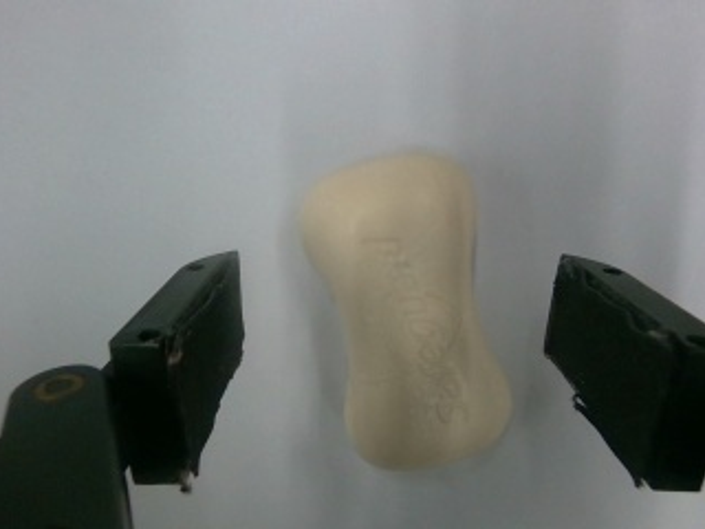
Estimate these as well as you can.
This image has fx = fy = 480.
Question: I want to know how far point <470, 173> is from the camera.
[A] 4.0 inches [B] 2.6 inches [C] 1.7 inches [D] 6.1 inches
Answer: [D]

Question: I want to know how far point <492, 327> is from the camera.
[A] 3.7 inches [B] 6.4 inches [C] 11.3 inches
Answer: [B]

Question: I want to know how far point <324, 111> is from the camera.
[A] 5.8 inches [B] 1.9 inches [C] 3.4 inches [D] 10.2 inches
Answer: [A]

